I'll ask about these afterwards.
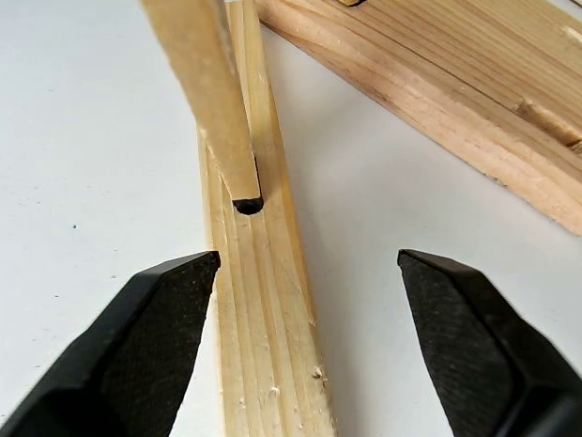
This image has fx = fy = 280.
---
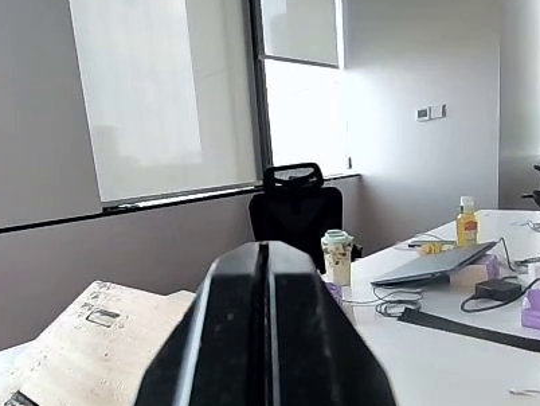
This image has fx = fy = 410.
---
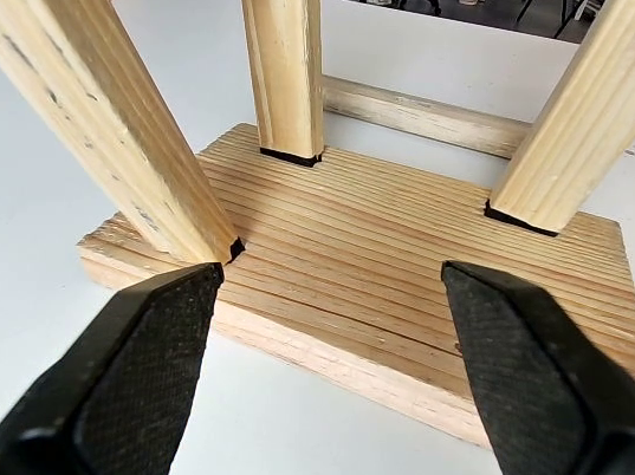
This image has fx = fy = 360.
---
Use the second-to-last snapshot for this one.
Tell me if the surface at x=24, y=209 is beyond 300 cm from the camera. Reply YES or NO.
NO
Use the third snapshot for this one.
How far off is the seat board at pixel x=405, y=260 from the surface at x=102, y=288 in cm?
14.9
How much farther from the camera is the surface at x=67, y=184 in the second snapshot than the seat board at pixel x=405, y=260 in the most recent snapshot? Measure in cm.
129.8
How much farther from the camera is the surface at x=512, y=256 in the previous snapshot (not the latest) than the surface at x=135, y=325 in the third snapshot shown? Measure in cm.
109.2
